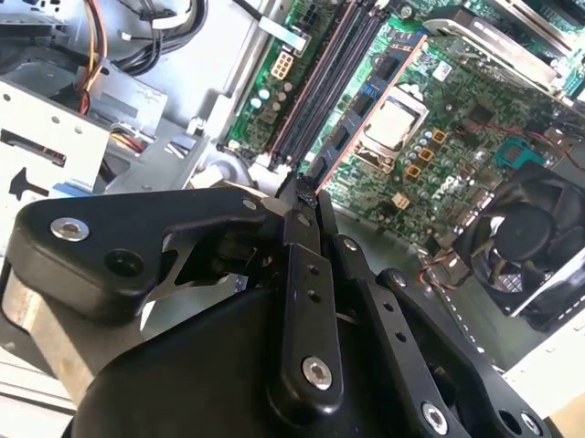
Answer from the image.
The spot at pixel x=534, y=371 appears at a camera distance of 24.0 centimeters.
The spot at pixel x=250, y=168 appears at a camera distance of 33.0 centimeters.
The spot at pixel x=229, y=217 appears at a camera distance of 10.1 centimeters.
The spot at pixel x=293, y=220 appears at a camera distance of 12.0 centimeters.
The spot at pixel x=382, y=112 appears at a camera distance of 30.5 centimeters.
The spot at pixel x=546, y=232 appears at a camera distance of 24.3 centimeters.
